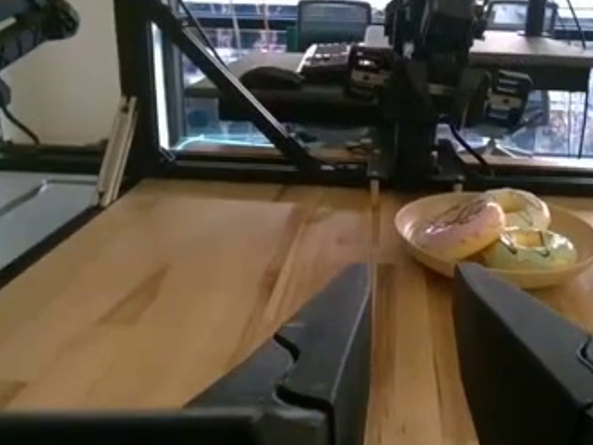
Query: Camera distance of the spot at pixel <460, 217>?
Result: 539 mm
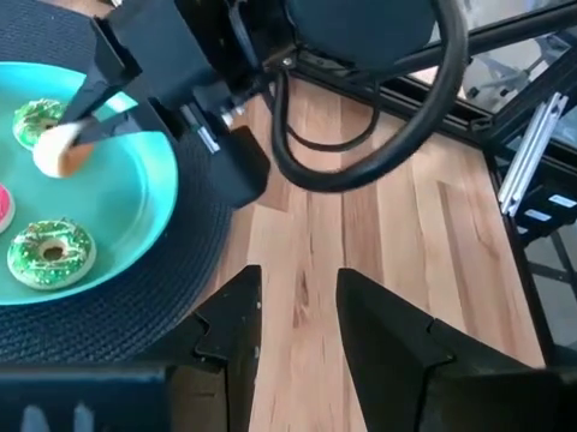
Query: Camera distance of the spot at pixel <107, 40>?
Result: 201 mm
